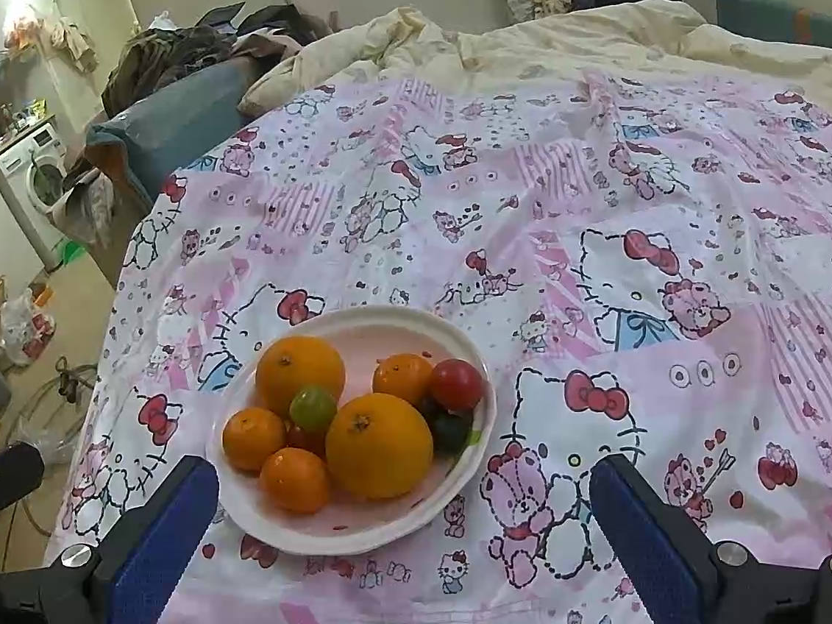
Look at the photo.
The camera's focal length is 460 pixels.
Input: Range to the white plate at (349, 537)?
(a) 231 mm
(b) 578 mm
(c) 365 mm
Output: (a)
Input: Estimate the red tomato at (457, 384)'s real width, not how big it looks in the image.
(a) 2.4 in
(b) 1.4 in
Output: (b)
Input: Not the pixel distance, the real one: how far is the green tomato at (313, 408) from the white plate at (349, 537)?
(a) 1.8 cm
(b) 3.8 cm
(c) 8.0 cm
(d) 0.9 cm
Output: (c)
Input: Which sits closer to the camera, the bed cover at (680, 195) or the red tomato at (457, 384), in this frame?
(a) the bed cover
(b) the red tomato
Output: (b)
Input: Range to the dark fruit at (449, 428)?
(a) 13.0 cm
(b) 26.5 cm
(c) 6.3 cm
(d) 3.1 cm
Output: (b)
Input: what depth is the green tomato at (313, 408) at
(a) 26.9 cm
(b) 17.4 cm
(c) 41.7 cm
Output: (a)
